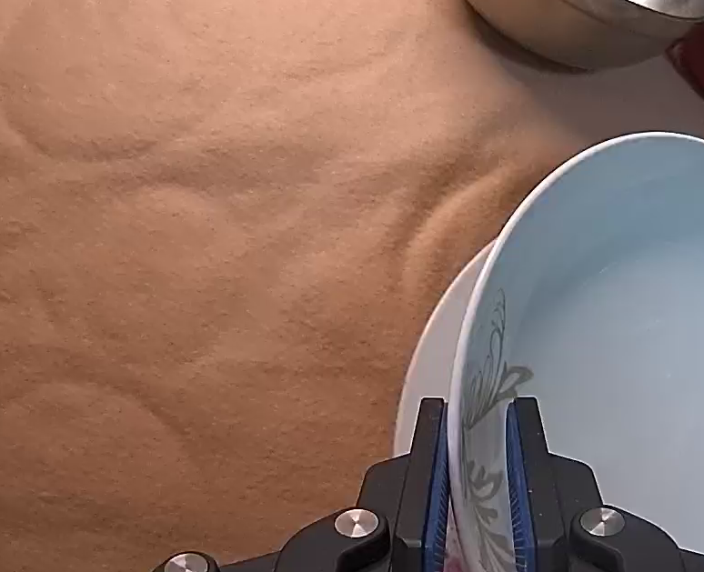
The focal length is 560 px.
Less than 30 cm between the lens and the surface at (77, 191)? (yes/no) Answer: Yes.
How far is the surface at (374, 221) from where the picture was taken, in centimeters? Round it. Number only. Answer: 20
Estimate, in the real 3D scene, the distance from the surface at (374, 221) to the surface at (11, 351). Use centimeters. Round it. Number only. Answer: 14
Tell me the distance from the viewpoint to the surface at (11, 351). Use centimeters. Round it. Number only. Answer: 16
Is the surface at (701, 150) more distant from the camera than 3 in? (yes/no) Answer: Yes.
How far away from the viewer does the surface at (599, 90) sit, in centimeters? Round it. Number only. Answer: 24
